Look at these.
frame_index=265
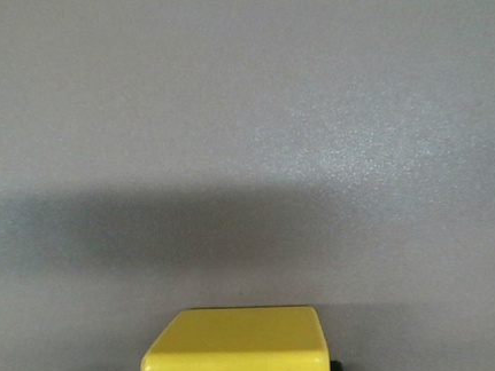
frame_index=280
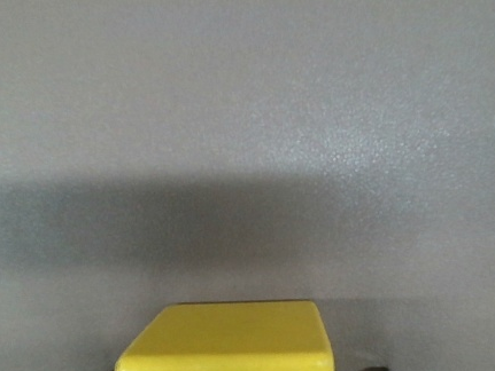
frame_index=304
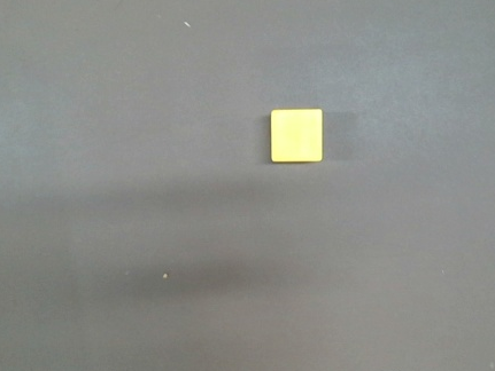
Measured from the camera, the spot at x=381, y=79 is 47 centimetres away.
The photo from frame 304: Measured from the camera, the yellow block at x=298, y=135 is 44 centimetres away.
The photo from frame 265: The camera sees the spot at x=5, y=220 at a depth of 17 centimetres.
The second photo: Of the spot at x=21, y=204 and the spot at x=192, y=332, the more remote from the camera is the spot at x=21, y=204.
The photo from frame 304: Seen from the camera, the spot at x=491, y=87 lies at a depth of 45 centimetres.
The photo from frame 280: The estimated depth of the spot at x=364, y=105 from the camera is 14 centimetres.
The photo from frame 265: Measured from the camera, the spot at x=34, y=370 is 16 centimetres away.
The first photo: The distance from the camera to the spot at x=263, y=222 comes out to 16 centimetres.
